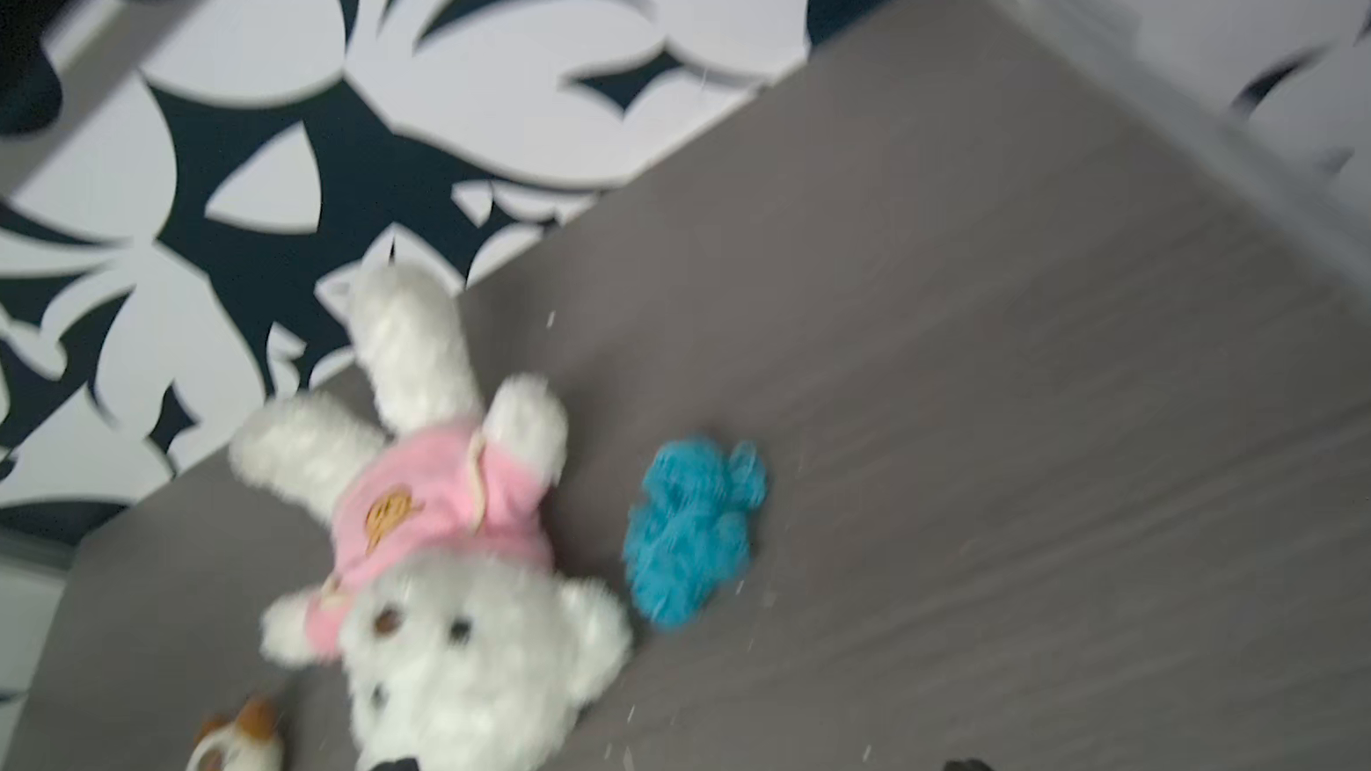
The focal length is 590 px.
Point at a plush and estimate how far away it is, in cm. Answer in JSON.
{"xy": [477, 647], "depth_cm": 28.3}
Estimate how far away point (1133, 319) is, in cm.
29.6
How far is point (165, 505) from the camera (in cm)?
71.4
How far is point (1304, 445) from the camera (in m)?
0.243
